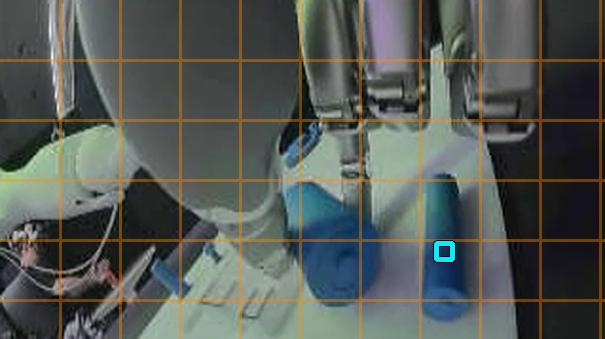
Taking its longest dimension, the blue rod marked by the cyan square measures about 4.8 cm.
